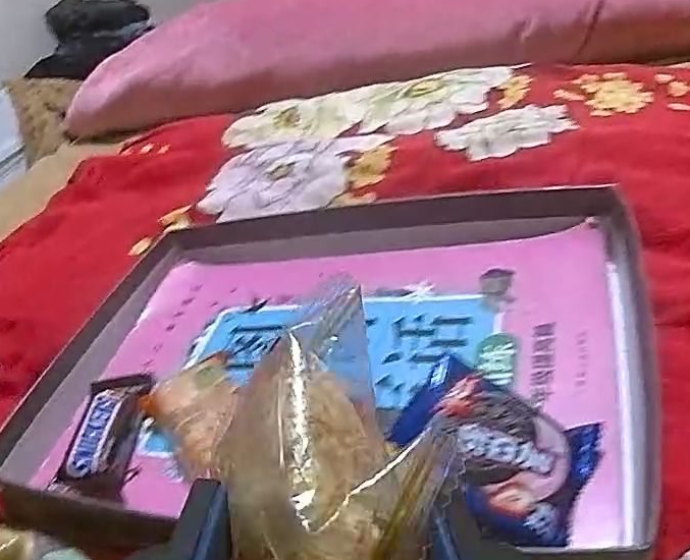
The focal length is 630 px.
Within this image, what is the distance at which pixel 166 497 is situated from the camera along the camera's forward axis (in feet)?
0.86

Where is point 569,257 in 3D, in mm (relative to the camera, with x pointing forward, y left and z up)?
(323, -121, 14)

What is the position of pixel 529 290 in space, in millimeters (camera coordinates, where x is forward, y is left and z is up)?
(314, -95, -5)

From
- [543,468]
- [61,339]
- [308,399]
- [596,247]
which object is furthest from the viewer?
[61,339]

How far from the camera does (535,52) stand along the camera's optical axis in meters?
0.64

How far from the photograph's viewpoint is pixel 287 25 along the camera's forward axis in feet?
2.46

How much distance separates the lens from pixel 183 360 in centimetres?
35.0

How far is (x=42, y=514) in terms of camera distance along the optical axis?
0.827 ft

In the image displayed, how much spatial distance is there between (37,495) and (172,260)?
21.8 centimetres

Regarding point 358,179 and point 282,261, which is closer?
point 282,261

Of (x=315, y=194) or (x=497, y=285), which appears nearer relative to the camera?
(x=497, y=285)

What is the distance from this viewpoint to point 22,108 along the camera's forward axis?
166.1 centimetres

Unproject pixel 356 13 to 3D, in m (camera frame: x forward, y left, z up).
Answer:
(0.724, -0.015, 0.330)

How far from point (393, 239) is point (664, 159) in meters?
0.19

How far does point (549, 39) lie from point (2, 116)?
155.5 cm

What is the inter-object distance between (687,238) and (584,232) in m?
0.06

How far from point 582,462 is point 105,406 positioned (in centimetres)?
23.0

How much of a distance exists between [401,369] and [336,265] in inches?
4.37

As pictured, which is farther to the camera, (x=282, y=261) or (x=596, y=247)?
(x=282, y=261)

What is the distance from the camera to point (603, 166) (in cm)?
38.1

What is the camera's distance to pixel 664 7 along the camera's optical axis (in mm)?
582

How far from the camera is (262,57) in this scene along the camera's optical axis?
735 millimetres

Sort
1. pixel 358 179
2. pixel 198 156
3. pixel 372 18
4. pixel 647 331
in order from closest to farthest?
1. pixel 647 331
2. pixel 358 179
3. pixel 198 156
4. pixel 372 18
